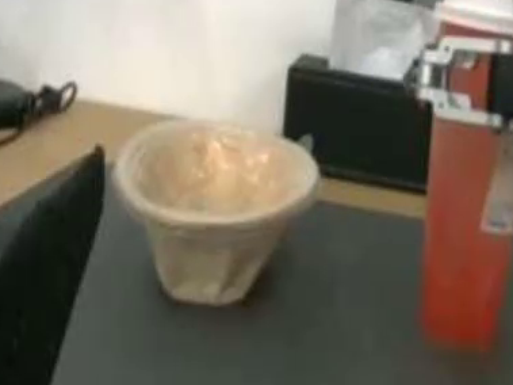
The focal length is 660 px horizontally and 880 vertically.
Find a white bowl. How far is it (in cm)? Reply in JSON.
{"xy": [213, 191], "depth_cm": 57.2}
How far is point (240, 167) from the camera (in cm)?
58.2
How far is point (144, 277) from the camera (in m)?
0.50
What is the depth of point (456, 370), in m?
0.44
